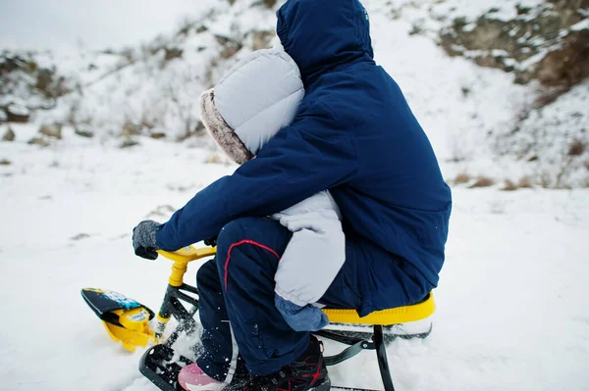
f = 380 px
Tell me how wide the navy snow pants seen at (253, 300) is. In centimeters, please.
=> 37.9 cm.
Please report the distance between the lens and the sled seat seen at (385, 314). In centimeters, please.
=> 102.7 cm.
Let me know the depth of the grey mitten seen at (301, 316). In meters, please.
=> 0.904 m.
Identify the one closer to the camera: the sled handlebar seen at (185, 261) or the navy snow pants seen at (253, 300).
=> The navy snow pants.
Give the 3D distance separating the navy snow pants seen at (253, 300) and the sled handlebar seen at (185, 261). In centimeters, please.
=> 32.3 cm.
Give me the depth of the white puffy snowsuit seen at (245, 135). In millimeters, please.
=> 972 mm.
